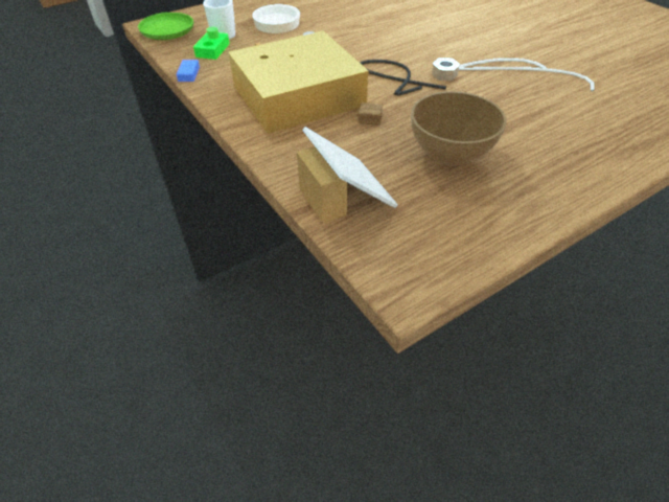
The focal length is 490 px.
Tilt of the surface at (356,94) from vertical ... 0 deg
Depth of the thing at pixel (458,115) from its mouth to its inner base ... 6 cm
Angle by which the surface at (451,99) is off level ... 81 deg
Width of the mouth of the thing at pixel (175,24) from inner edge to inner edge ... 10 cm
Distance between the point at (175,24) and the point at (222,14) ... 14 cm
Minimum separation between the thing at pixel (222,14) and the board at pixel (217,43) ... 1 cm
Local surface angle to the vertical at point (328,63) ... 90 deg
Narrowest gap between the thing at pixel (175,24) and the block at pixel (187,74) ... 11 cm
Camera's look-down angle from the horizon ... 47 deg
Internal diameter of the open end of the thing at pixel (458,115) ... 12 cm
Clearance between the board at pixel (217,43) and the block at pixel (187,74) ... 3 cm
